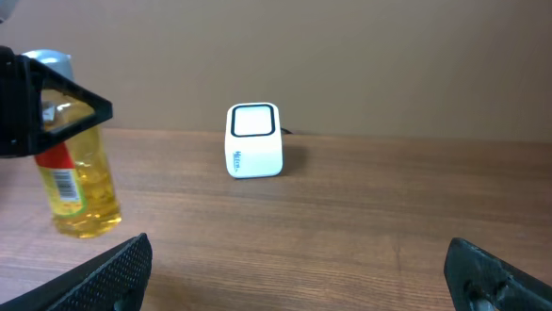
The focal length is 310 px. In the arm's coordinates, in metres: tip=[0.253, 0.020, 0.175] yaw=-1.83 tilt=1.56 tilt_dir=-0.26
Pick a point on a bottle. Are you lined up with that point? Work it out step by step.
Bottle: at (72, 164)
Spot straight below the gripper: below the picture
Error right in the picture ≈ -0.183 m
Error up in the picture ≈ 0.139 m
Picture right, in the arm's axes = (cos(yaw), sin(yaw)) = (cos(-1.83), sin(-1.83)) = (-0.256, -0.967)
Picture up, in the arm's axes = (-sin(yaw), cos(yaw)) = (0.967, -0.256)
Move = error right × picture right + error up × picture up = -0.183 × (-0.256, -0.967) + 0.139 × (0.967, -0.256) = (0.181, 0.141) m
Goal = tip + move = (0.253, 0.020) + (0.181, 0.141) = (0.434, 0.161) m
Length of the move = √(0.181² + 0.141²) = 0.229 m
Lined up (within 0.02 m)? 0.229 ≥ 0.02, so no
